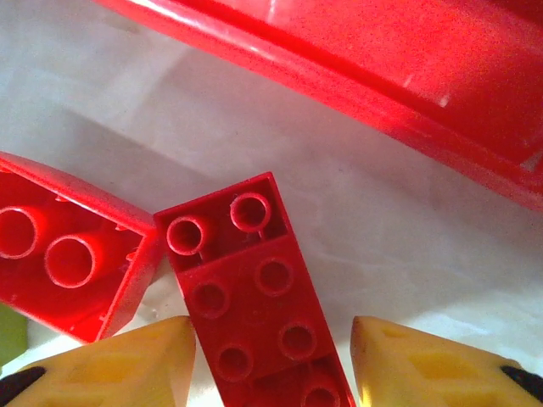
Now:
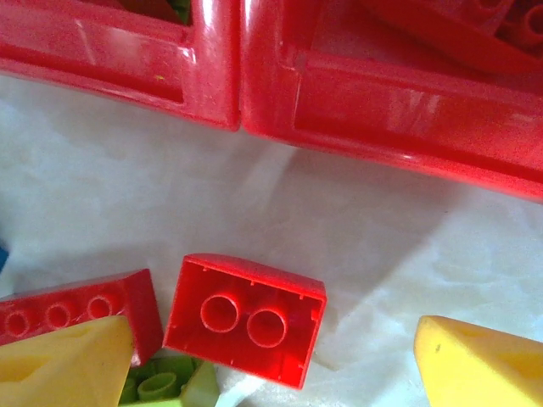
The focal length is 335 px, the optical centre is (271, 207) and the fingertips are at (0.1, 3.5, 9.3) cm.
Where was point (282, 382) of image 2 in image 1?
[74, 336]
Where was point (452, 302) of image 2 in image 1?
[327, 280]
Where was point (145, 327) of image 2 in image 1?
out of view
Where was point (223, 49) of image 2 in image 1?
out of view
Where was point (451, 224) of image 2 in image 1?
[343, 185]
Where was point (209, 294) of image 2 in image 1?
[6, 206]
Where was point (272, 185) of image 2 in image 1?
[141, 96]
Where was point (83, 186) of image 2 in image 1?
out of view
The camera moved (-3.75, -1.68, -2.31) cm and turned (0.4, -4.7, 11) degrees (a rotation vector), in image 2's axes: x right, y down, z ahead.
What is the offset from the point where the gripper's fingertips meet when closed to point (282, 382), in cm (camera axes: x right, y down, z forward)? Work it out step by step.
Match in image 1: (74, 336)
Lens distortion: small
With the camera's turn undone = (74, 336) rotated by (-0.4, 4.7, -11) degrees = (136, 365)
Parallax in x = 136 - 282 = -146 px
Pixels from centre = 136 - 271 = -135 px
Depth = (focal length × move right - pixels from centre × move ahead) / parallax = (335 × (-3.75) - (-135) × (-2.31)) / (-146) = (-1256.25 - 311.85) / (-146) = -1568.1 / (-146) = 10.7 cm
Right of the camera = (x - centre x) × depth / focal length = (282 - 271) × 10.7 / 335 = 0.4 cm
Down from the camera = (y - centre y) × depth / focal length = (382 - 207) × 10.7 / 335 = 5.6 cm
Offset = (right, down, depth) - fingertips = (0.4, 5.6, 10.7) - (0.1, 3.5, 9.3) = (0.3, 2.1, 1.4) cm
If I closed now, would that point be between the fingertips? no
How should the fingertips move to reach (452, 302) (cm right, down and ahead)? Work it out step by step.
Match in image 1: (327, 280)
Lens distortion: small
With the camera's turn undone = (327, 280) rotated by (-0.4, 4.7, -11) degrees = (369, 269)
Parallax in x = 369 - 452 = -83 px
Pixels from centre = 369 - 271 = 98 px
Depth = (focal length × move right - pixels from centre × move ahead) / parallax = (335 × (-3.75) - 98 × (-2.31)) / (-83) = (-1256.25 - (-226.38)) / (-83) = -1029.87 / (-83) = 12.4 cm
Right of the camera = (x - centre x) × depth / focal length = (452 - 271) × 12.4 / 335 = 6.7 cm
Down from the camera = (y - centre y) × depth / focal length = (302 - 207) × 12.4 / 335 = 3.5 cm
Offset = (right, down, depth) - fingertips = (6.7, 3.5, 12.4) - (0.1, 3.5, 9.3) = (6.6, 0.0, 3.1) cm
If I closed now, would that point be between the fingertips? no
